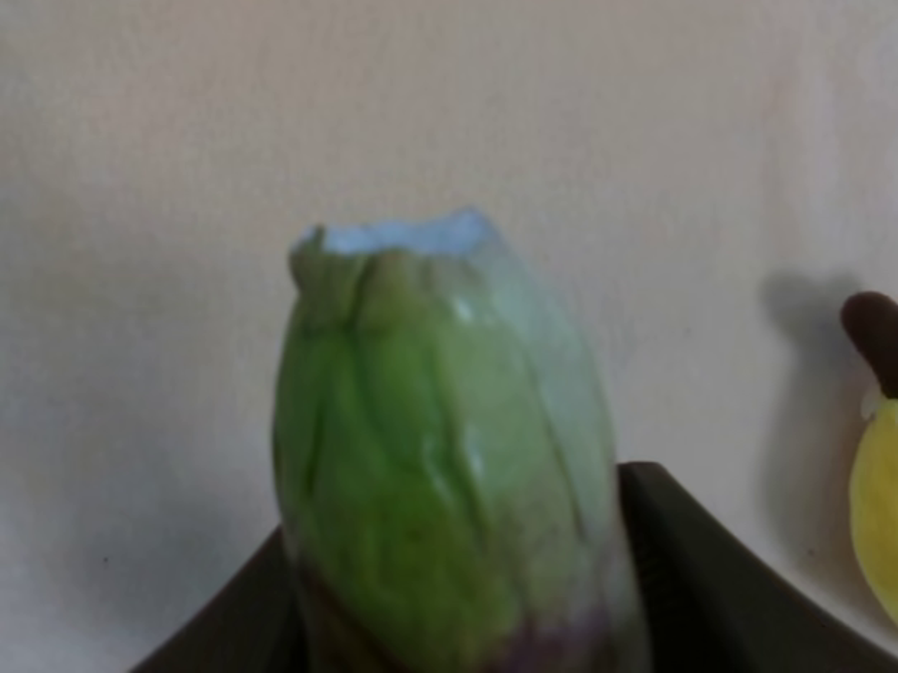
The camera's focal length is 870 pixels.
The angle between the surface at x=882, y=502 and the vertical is 31°.
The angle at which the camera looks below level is 81°.
